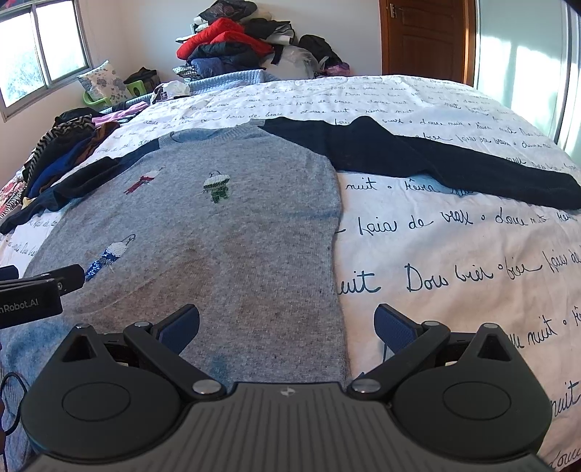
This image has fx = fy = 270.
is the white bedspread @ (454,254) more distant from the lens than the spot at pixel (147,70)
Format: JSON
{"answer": false}
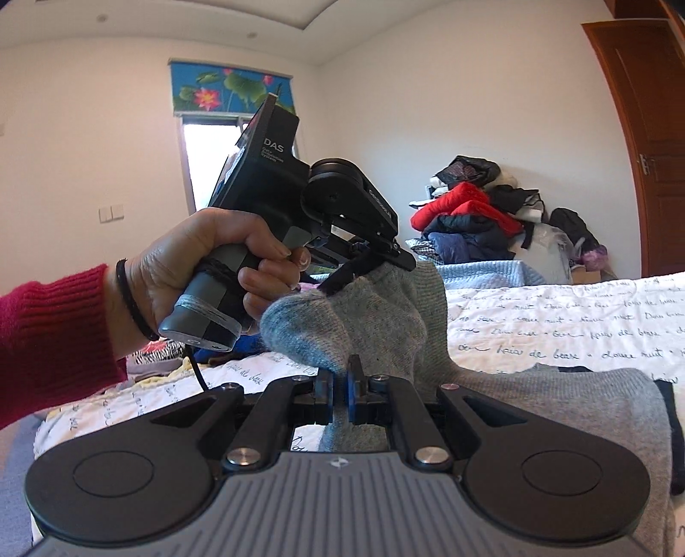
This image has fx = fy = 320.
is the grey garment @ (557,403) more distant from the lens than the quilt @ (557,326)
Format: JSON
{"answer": false}
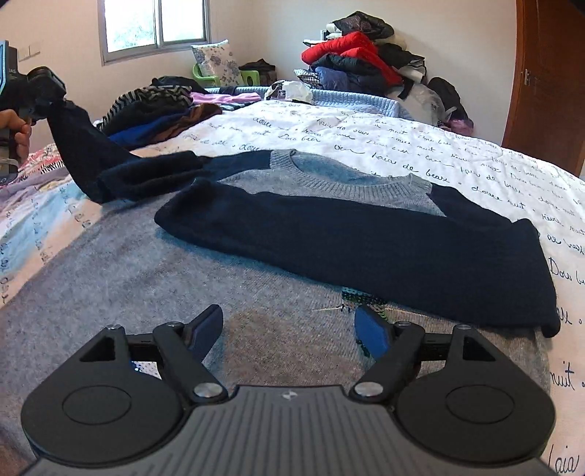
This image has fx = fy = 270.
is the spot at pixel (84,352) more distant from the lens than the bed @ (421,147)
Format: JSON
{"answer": false}
